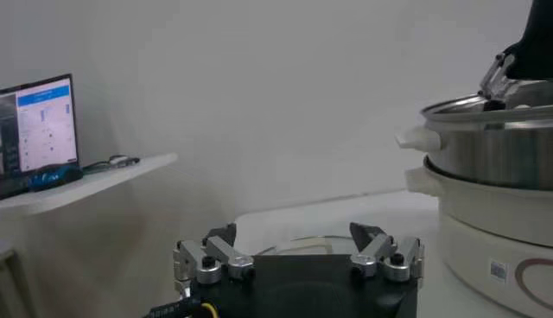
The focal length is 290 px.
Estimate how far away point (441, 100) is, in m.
0.670
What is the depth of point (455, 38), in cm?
63.6
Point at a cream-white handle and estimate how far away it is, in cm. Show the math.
Position in the image: (421, 139)
Opposite edges: (396, 139), (440, 139)
Span in the image = 440 − 396 = 44 px
Actual span ≈ 5.2 cm
Distance = focal length × actual span ÷ span in the image = 290 × 5.2 ÷ 44 = 34.3 cm
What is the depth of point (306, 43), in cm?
69.6
